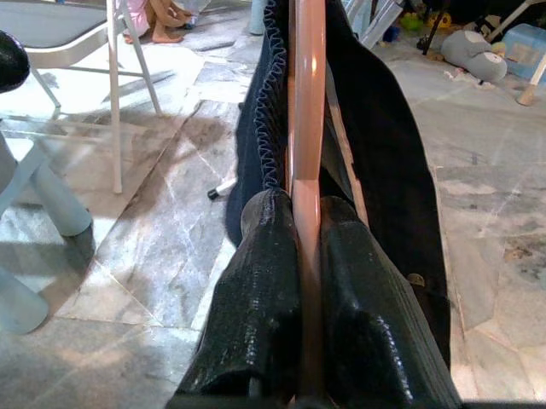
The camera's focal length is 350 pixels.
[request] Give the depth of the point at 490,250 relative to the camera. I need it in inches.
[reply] 39.3 in
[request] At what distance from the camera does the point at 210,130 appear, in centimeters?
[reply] 129.0 cm
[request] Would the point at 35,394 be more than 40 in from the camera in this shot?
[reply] no
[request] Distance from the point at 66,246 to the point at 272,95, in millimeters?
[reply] 996 mm
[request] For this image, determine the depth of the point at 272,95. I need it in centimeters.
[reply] 10.9 cm
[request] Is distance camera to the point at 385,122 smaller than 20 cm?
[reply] yes
